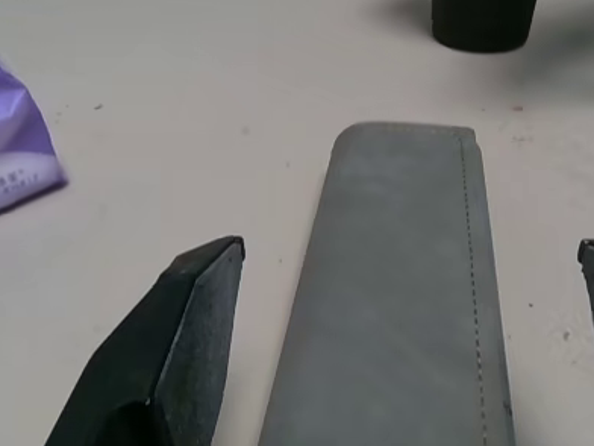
Report the point-to-point distance between the surface at x=84, y=352 and the surface at x=367, y=252. Measure in cm.
=> 9 centimetres
Could you estimate how far the surface at x=84, y=352 is from the camera? Measure in cm.
=> 19 centimetres
the depth at the surface at x=355, y=410? Measure in cm.
=> 13 centimetres
Along the viewing direction, how far away is the surface at x=443, y=284? Measure in cm.
=> 16 centimetres
Depth of the surface at x=367, y=252 from the viewer? Measure in cm.
=> 17 centimetres
The surface at x=467, y=172 and the surface at x=194, y=129: which is further from the camera?
=> the surface at x=194, y=129
The surface at x=487, y=97 — depth? Measure in cm.
=> 29 centimetres
